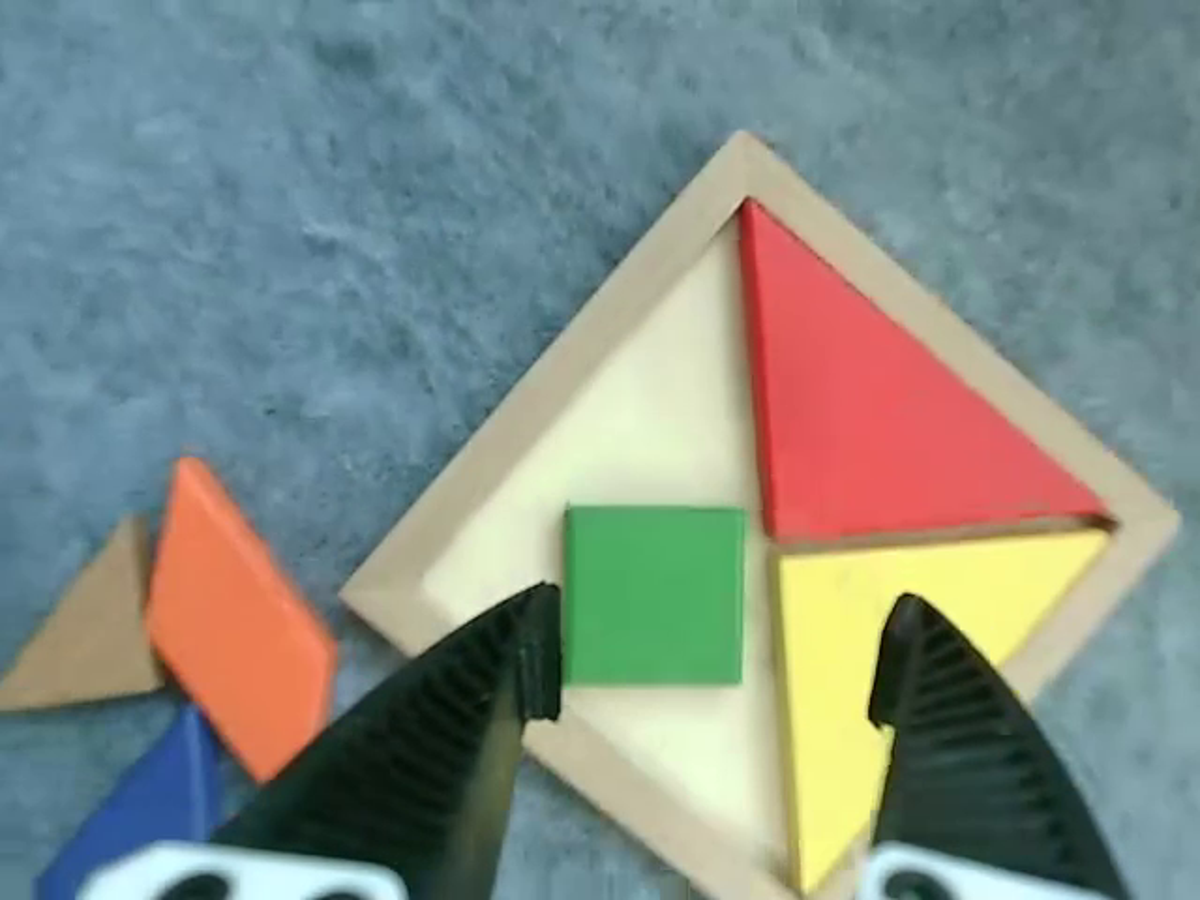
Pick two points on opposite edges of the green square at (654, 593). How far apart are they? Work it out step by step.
Physical size ≈ 3.5 cm
Edge pixels: (654, 505), (654, 685)
Size in the image = 685 - 505 = 180 px
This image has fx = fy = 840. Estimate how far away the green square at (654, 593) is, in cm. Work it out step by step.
Distance = focal length × physical size / size in the image = 840 × 3.5 / 180 = 16.3 cm
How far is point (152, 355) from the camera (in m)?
0.168
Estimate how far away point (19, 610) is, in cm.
16.7
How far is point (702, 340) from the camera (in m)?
0.172
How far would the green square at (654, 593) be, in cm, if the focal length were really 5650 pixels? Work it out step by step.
Distance = focal length × physical size / size in the image = 5650 × 3.5 / 180 = 109.9 cm
